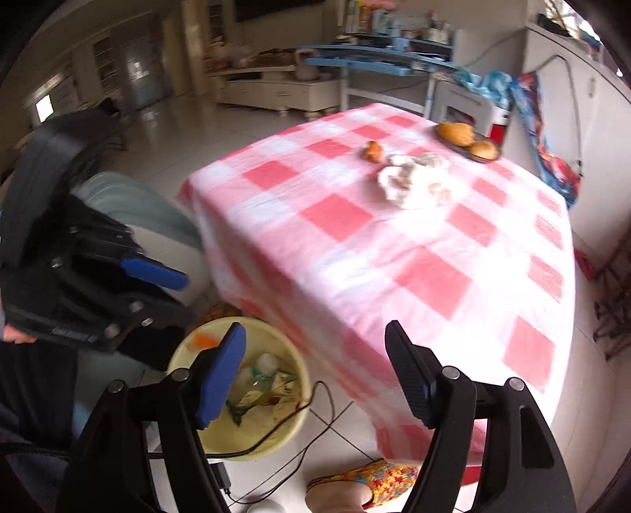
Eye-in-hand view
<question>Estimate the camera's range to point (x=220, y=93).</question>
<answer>192.6 cm</answer>
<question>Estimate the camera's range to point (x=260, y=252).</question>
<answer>21.1 cm</answer>
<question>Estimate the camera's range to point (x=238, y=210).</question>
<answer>24.2 cm</answer>
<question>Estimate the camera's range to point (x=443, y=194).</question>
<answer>25.8 cm</answer>
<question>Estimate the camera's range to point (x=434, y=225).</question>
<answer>22.8 cm</answer>
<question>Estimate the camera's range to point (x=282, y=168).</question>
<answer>29.5 cm</answer>
